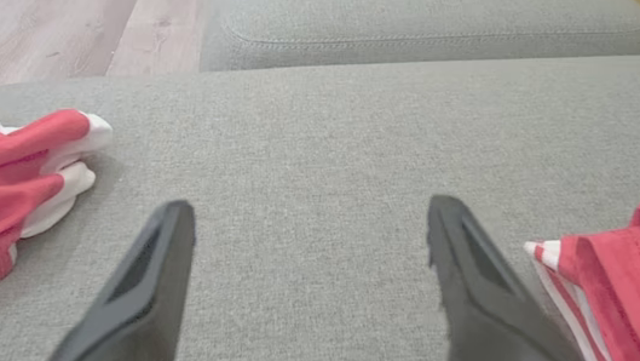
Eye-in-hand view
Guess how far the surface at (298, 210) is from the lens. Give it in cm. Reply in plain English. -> Seen from the camera, the surface at (298, 210) lies at a depth of 33.0 cm.
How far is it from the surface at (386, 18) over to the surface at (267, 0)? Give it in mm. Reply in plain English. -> The surface at (386, 18) and the surface at (267, 0) sit about 146 mm from each other.
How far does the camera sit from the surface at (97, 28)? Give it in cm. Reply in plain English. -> The surface at (97, 28) appears at a camera distance of 157.7 cm.
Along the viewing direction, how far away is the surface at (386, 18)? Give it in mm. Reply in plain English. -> Seen from the camera, the surface at (386, 18) lies at a depth of 675 mm.
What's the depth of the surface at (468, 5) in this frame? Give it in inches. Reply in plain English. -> The surface at (468, 5) appears at a camera distance of 27.3 in.
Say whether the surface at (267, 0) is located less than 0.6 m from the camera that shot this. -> no
